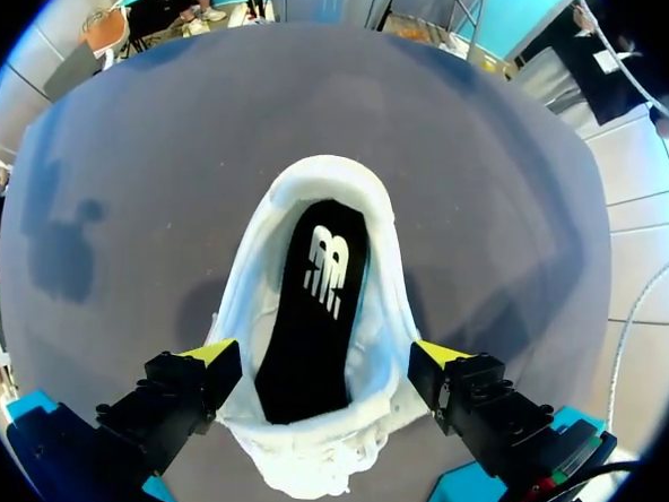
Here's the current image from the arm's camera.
Input: At what distance from the camera does point x=252, y=139 appear (centimeters)?
Output: 20.3 cm
Input: is point x=166, y=363 more distant from the lens than point x=182, y=334
Return a boolean.
Output: False
Input: Is it the case that point x=455, y=225 lies farther from the camera than point x=173, y=352? Return a boolean.
Output: True
